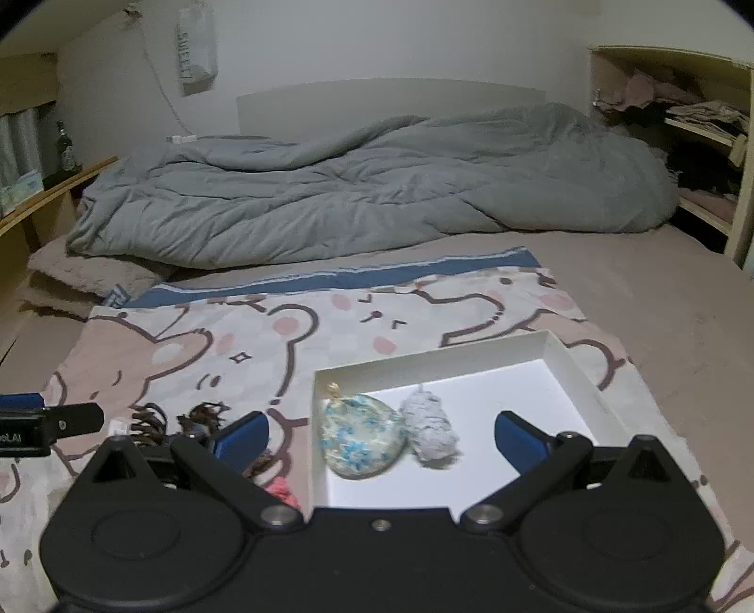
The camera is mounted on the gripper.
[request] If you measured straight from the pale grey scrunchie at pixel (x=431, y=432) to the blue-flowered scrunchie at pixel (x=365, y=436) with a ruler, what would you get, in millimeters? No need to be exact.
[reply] ~70 mm
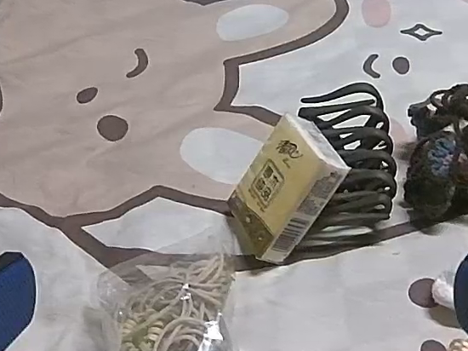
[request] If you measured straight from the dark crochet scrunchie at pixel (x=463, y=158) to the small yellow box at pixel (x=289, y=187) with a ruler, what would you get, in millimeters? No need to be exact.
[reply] ~115 mm
